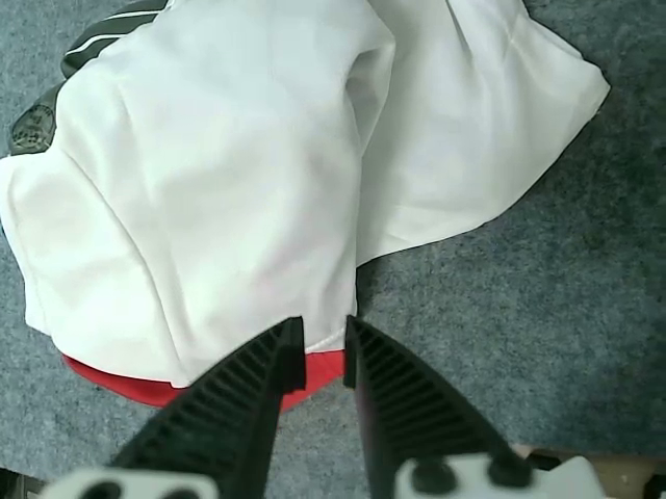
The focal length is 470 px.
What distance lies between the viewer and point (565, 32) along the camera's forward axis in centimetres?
23.6

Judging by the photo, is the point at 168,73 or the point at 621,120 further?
the point at 621,120

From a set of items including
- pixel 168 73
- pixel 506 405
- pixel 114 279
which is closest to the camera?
pixel 168 73

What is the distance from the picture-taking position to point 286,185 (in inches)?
7.66

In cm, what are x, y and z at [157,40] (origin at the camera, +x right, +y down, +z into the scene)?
(-7.4, -9.0, 20.1)

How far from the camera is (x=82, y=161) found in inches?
7.85

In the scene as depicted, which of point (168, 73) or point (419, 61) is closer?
point (168, 73)

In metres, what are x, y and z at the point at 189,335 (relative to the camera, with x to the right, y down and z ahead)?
(-0.069, 0.041, 0.228)

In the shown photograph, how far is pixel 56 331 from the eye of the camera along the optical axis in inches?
9.66

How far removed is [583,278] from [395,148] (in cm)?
11.5

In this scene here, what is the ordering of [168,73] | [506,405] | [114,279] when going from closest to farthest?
[168,73] → [114,279] → [506,405]

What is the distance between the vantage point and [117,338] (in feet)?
0.772

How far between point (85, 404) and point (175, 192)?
0.719ft

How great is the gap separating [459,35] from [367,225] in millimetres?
106

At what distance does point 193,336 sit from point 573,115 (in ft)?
0.692

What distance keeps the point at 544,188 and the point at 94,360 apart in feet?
0.819

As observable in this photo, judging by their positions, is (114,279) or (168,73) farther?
(114,279)

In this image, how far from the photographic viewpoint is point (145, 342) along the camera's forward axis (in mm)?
233

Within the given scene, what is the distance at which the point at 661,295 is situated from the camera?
225 mm

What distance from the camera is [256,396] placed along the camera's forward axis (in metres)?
0.099

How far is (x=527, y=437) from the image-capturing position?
242 mm

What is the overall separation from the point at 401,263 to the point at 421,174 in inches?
2.00

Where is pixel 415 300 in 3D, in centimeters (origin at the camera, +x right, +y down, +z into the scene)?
(4.7, 2.8, 26.1)
